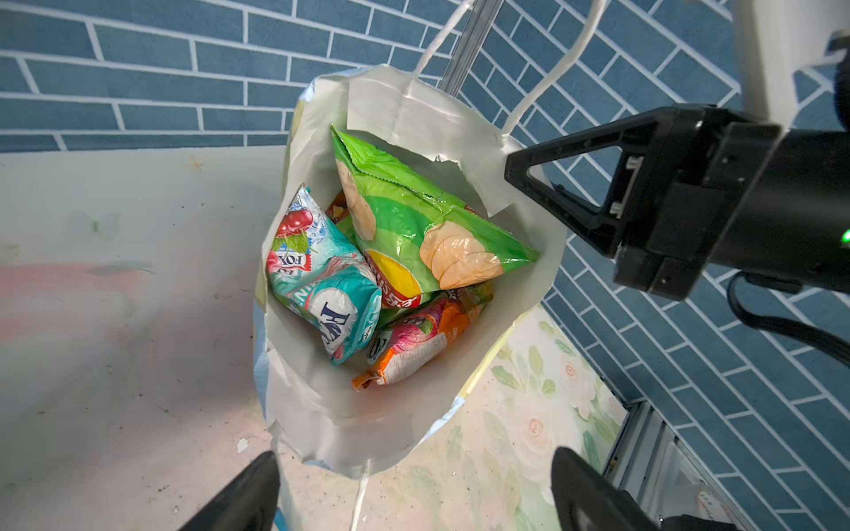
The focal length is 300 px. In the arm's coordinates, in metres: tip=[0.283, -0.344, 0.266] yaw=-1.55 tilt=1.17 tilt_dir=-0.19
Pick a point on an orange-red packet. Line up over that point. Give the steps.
Orange-red packet: pixel (414, 344)
Where the gripper would land: (290, 513)
Gap right in the picture ≈ 0.039 m
Gap up in the picture ≈ 0.082 m
Picture right, in the arm's axes = (cos(yaw), sin(yaw)) = (cos(-1.55), sin(-1.55)) = (0.021, -1.000)
Picture up, in the arm's axes = (-sin(yaw), cos(yaw)) = (1.000, 0.021)
Move = gap right · picture right + gap up · picture up = 0.039 · (0.021, -1.000) + 0.082 · (1.000, 0.021) = (0.083, -0.037) m
Goal = tip + move = (0.283, -0.344) + (0.083, -0.037) = (0.366, -0.381) m
Distance to move = √(0.083² + (-0.037)²) = 0.091 m
Lined up to begin with (within 0.02 m)? 0.091 ≥ 0.02, so no
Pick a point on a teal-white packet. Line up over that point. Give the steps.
Teal-white packet: pixel (321, 275)
Where the gripper would land: (290, 513)
Gap right in the picture ≈ -0.032 m (as if seen from straight overhead; perspective puts the point's pixel right of the landing spot)
Gap up in the picture ≈ 0.116 m
Picture right, in the arm's axes = (cos(yaw), sin(yaw)) = (cos(-1.55), sin(-1.55)) = (0.021, -1.000)
Picture up, in the arm's axes = (-sin(yaw), cos(yaw)) = (1.000, 0.021)
Move = gap right · picture right + gap up · picture up = -0.032 · (0.021, -1.000) + 0.116 · (1.000, 0.021) = (0.115, 0.034) m
Goal = tip + move = (0.283, -0.344) + (0.115, 0.034) = (0.398, -0.310) m
Distance to move = √(0.115² + 0.034²) = 0.120 m
Lined up to begin with (within 0.02 m)? 0.120 ≥ 0.02, so no
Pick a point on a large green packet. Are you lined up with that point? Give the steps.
Large green packet: pixel (414, 216)
Where the gripper would land: (290, 513)
Gap right in the picture ≈ 0.014 m
Gap up in the picture ≈ 0.142 m
Picture right, in the arm's axes = (cos(yaw), sin(yaw)) = (cos(-1.55), sin(-1.55)) = (0.021, -1.000)
Picture up, in the arm's axes = (-sin(yaw), cos(yaw)) = (1.000, 0.021)
Move = gap right · picture right + gap up · picture up = 0.014 · (0.021, -1.000) + 0.142 · (1.000, 0.021) = (0.142, -0.011) m
Goal = tip + move = (0.283, -0.344) + (0.142, -0.011) = (0.425, -0.355) m
Distance to move = √(0.142² + (-0.011)²) = 0.142 m
Lined up (within 0.02 m)? 0.142 ≥ 0.02, so no
